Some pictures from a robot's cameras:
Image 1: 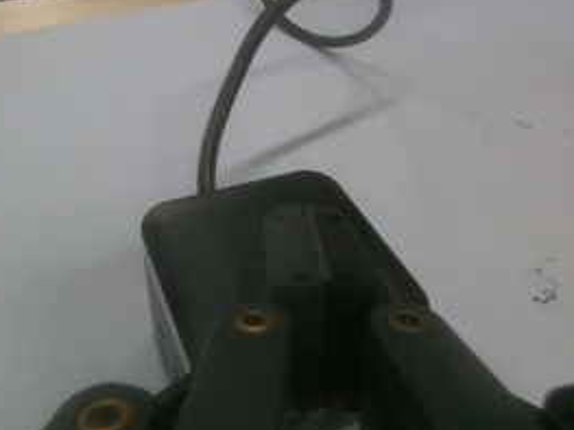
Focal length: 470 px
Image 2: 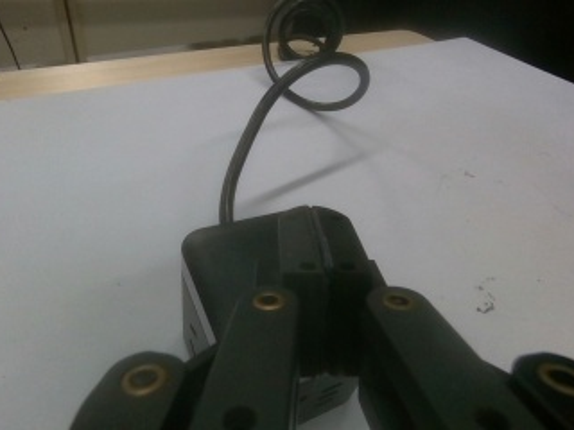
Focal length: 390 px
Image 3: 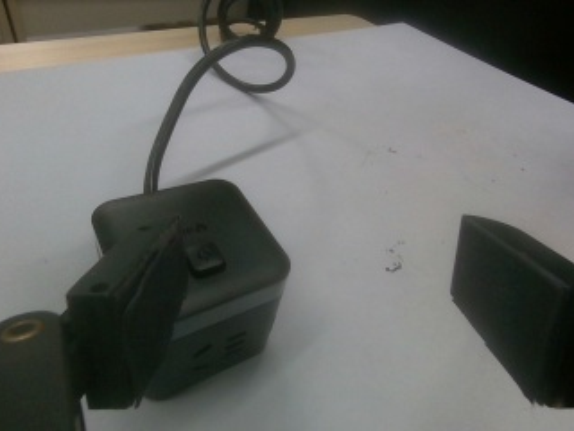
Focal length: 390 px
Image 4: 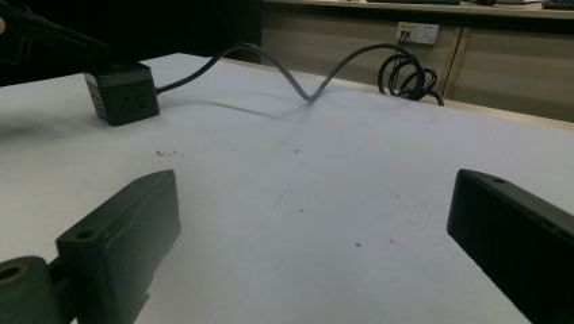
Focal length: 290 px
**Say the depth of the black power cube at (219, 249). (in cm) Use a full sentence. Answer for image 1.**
The black power cube at (219, 249) lies at roughly 11.8 centimeters from the camera.

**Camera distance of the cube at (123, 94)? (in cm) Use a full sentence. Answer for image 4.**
The z-distance from the camera to the cube at (123, 94) is 31.8 centimeters.

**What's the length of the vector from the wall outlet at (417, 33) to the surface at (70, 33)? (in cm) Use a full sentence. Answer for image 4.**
As the crow flies, the wall outlet at (417, 33) to the surface at (70, 33) is 133.4 centimeters.

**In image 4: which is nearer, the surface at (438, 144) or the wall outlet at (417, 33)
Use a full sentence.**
Comparing how far the surface at (438, 144) and the wall outlet at (417, 33) are from the camera, the nearer is the surface at (438, 144).

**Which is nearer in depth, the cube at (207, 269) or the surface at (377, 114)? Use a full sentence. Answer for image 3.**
Weighing the cube at (207, 269) against the surface at (377, 114) for camera distance, the nearer is the cube at (207, 269).

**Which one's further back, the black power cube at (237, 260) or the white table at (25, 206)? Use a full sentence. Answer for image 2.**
Given the black power cube at (237, 260) and the white table at (25, 206), the farther one from the lens is the white table.

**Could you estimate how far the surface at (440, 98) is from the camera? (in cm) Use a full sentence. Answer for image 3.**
In camera coordinates, the surface at (440, 98) has a depth of 42.7 centimeters.

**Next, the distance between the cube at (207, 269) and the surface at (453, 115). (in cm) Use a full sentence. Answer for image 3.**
The estimated distance from the surface at (453, 115) to the cube at (207, 269) is 35.6 centimeters.

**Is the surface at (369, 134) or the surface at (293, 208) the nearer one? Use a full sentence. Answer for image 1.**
Of the surface at (293, 208) and the surface at (369, 134), the one nearer the lens is the surface at (293, 208).

